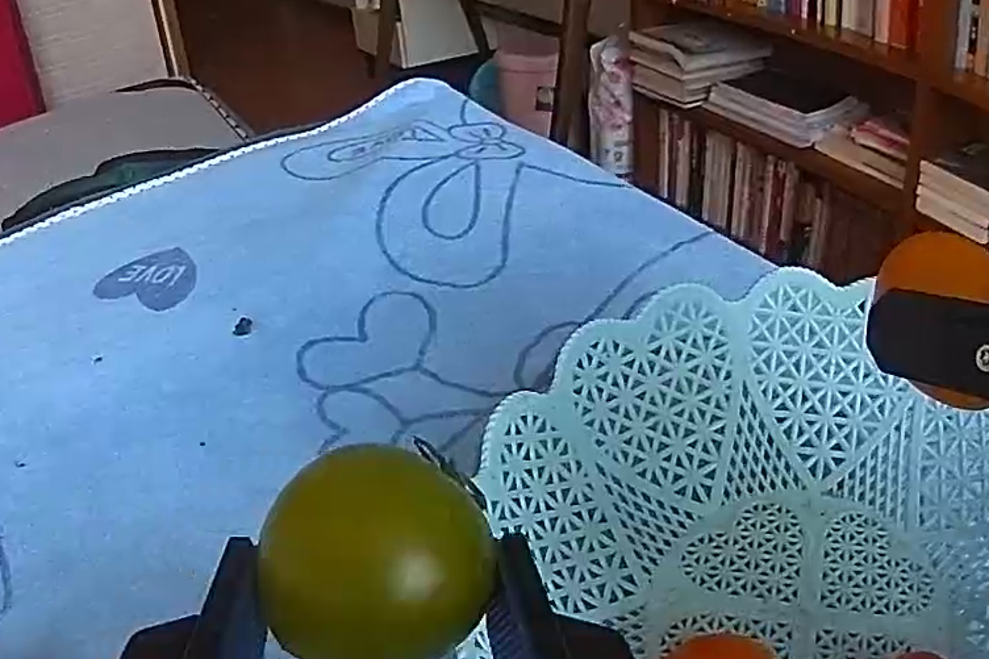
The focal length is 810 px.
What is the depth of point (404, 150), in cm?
54.0
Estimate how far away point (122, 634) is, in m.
0.27
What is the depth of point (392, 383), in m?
0.36
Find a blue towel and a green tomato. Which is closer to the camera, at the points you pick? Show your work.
Blue towel: at (7, 461), depth: about 35.0 cm
Green tomato: at (372, 543), depth: about 10.4 cm
Comparison: 10.4 < 35.0
Closer: green tomato
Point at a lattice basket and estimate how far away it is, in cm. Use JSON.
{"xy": [709, 467], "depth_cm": 26.6}
